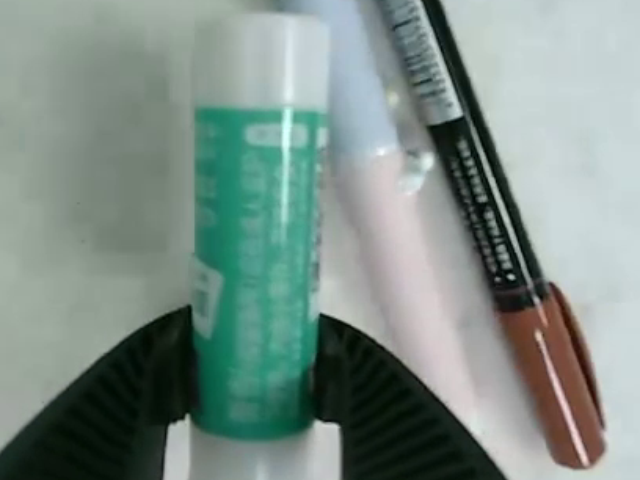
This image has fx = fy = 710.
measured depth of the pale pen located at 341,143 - 16.2 centimeters
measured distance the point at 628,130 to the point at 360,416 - 11.3 centimeters
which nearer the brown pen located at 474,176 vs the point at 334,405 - the point at 334,405
